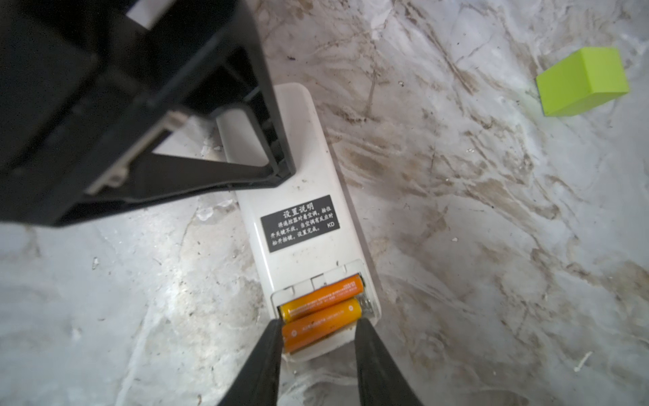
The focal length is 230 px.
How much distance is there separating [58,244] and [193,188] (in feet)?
0.32

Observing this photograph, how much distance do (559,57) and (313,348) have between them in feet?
0.89

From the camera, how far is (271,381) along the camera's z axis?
0.242 feet

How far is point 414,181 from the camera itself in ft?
0.48

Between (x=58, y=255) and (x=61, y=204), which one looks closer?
(x=61, y=204)

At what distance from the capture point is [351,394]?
0.12 metres

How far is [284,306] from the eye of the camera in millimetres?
109

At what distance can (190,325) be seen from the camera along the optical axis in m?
0.12

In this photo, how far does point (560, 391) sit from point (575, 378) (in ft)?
0.04

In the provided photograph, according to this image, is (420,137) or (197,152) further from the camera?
(420,137)

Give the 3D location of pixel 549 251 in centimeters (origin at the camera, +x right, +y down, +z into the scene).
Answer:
(15.6, 3.2, 15.4)

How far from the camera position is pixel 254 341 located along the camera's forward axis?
0.12m

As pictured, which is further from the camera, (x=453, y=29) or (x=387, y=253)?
(x=453, y=29)

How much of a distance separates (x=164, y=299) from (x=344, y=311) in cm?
9.2

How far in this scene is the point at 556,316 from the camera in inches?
5.82

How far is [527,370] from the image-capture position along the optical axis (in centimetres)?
13.9

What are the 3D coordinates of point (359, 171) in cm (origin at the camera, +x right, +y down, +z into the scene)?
(2.5, -1.7, 14.3)

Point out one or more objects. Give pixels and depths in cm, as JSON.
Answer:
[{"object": "green cube", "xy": [583, 80], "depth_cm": 14.7}, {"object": "remote control", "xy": [302, 196], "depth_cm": 11.6}]
